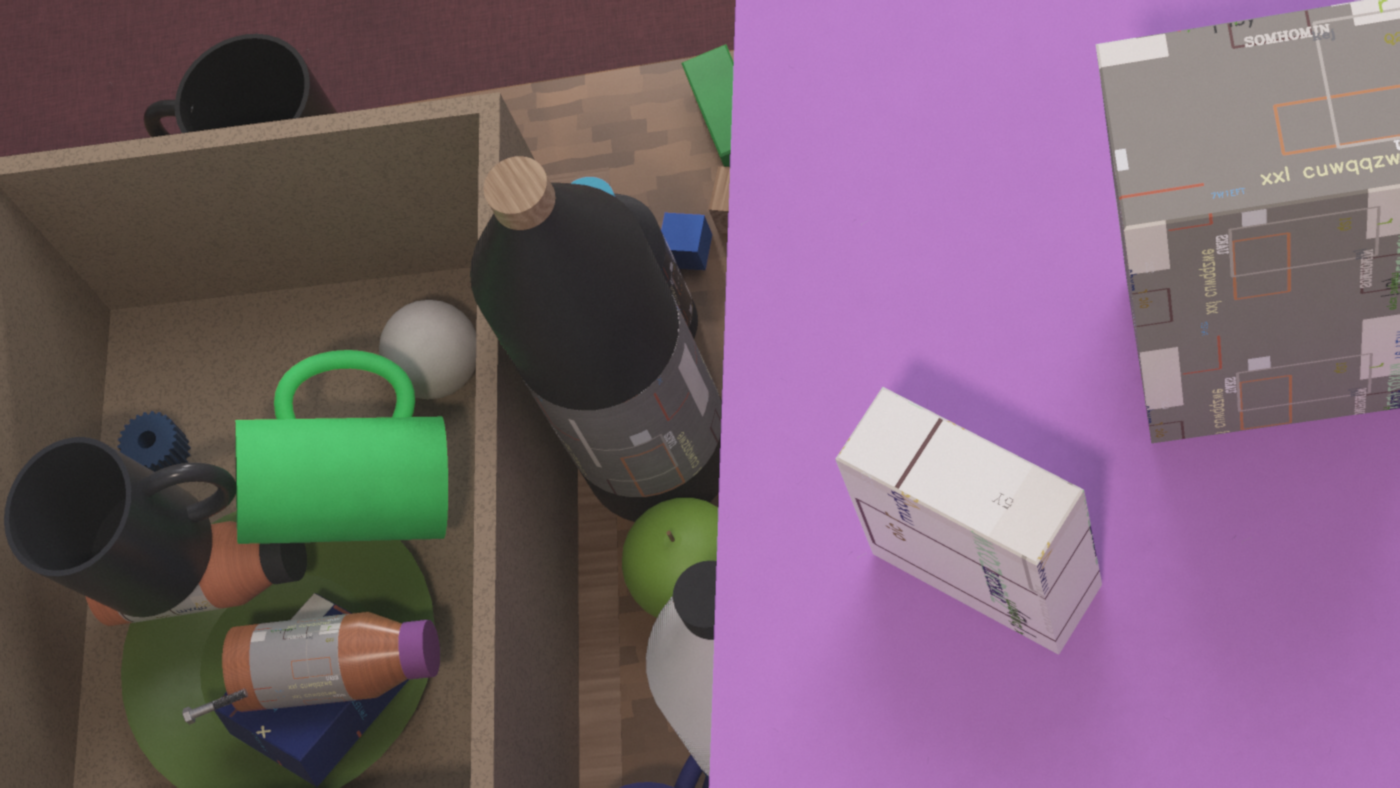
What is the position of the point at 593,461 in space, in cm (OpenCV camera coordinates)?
(-5.6, 3.6, 141.7)

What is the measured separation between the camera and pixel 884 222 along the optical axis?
0.938m

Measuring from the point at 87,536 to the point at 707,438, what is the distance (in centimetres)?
34.2

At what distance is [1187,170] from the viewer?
75.2 centimetres

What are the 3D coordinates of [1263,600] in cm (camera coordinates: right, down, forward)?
(18.0, 6.6, 85.4)

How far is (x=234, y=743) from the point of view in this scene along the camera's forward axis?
4.840 feet

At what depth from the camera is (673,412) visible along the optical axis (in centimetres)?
138.6

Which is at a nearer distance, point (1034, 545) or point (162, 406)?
point (1034, 545)

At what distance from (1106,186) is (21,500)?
69.7 centimetres

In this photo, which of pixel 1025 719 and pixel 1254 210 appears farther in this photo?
pixel 1025 719

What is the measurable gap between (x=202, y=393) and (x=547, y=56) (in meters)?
0.917

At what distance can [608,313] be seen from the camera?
4.192 ft

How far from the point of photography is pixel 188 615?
4.949 feet

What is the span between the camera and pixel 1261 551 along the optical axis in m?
0.861

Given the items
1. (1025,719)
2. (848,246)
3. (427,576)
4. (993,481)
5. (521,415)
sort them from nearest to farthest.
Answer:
(993,481) → (1025,719) → (848,246) → (521,415) → (427,576)

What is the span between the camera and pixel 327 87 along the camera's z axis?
2.464 m

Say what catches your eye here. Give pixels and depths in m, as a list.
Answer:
- bottle (326, 659): 1.386 m

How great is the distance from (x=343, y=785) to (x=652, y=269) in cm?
35.7
